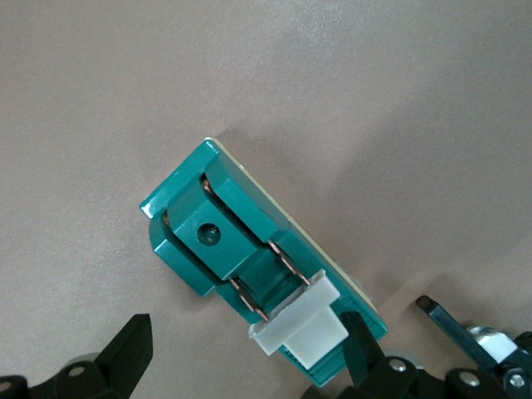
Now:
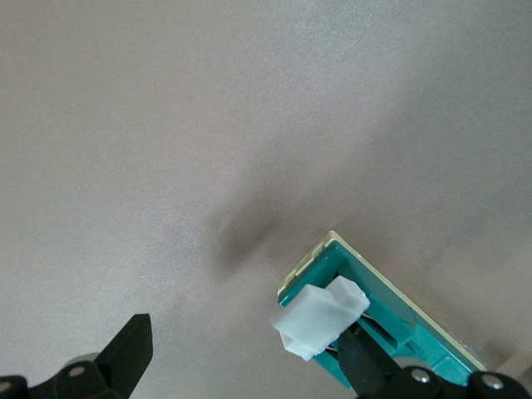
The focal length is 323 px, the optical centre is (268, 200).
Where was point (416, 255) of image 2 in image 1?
[305, 172]
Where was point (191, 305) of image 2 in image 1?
[53, 219]
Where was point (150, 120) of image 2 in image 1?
out of view
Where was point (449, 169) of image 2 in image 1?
[342, 77]
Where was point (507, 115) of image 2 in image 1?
[401, 24]
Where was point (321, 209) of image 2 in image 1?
[205, 113]
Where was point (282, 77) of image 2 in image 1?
out of view
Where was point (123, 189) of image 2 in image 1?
out of view
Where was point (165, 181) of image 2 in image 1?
[27, 65]
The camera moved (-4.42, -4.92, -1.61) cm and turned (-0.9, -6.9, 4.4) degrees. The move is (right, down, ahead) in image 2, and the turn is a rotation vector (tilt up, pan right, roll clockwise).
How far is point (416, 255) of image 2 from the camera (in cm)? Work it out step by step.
Match in image 1: (305, 172)
Lens distortion: small
Corrected for the turn = (305, 172) rotated by (0.9, 6.9, -4.4) degrees = (343, 162)
Disparity in y = 162 - 255 = -93 px
Pixels from centre = 162 - 200 = -38 px
Depth = (focal length · move down - pixels from centre · move ahead) / disparity = (323 · (-4.92) - (-38) · (-1.61)) / (-93) = (-1589.16 - 61.18) / (-93) = -1650.34 / (-93) = 17.7 cm
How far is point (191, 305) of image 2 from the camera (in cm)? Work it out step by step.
Match in image 1: (53, 219)
Lens distortion: small
Corrected for the turn = (53, 219) rotated by (0.9, 6.9, -4.4) degrees = (107, 227)
Disparity in x = 107 - 191 = -84 px
Pixels from centre = 107 - 268 = -161 px
Depth = (focal length · move right - pixels from centre · move ahead) / disparity = (323 · (-4.42) - (-161) · (-1.61)) / (-84) = (-1427.66 - 259.21) / (-84) = -1686.87 / (-84) = 20.1 cm
